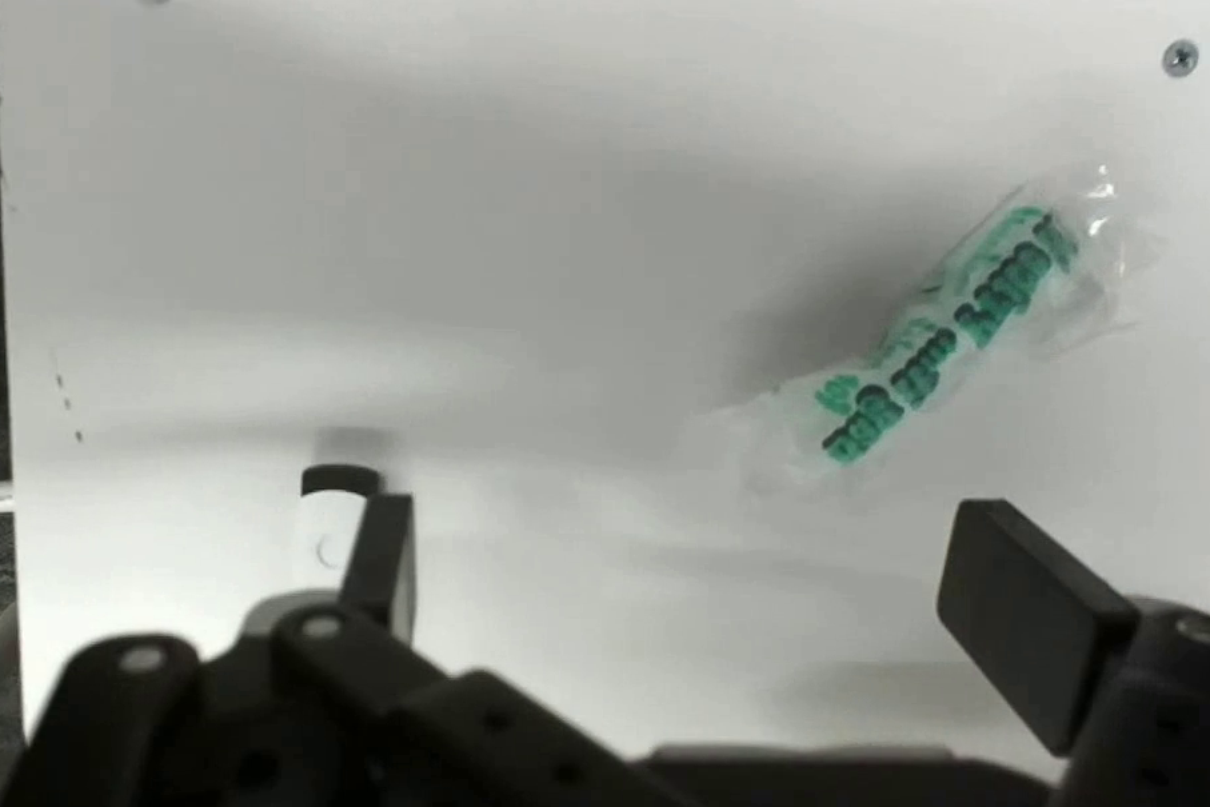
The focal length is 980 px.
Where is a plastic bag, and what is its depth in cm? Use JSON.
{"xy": [1019, 291], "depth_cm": 19.9}
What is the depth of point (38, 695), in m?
0.235
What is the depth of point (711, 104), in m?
0.214
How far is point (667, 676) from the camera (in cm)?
24.1
